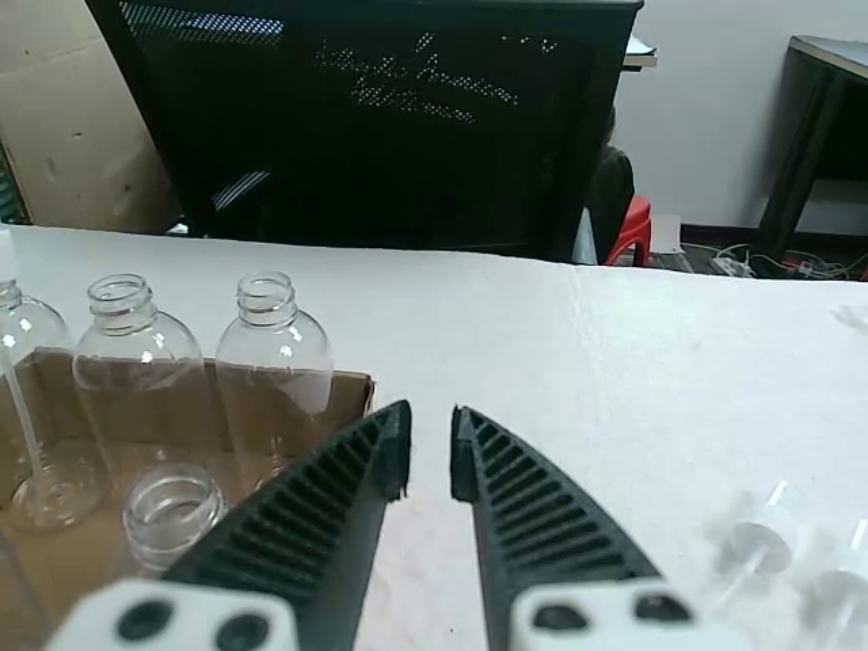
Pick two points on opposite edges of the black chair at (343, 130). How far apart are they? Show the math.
Actual size ≈ 46.7 cm
Opposite edges: (148, 130), (602, 130)
Size in the image = 602 − 148 = 454 px
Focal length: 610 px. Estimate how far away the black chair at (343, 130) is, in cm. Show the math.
Distance from the camera = focal length × actual size / size in the image = 610 × 46.7 / 454 = 62.7 cm
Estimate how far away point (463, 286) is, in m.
0.445
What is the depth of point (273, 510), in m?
0.094
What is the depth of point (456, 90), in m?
0.545
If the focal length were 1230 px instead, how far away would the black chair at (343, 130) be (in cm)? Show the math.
Distance from the camera = focal length × actual size / size in the image = 1230 × 46.7 / 454 = 126.5 cm
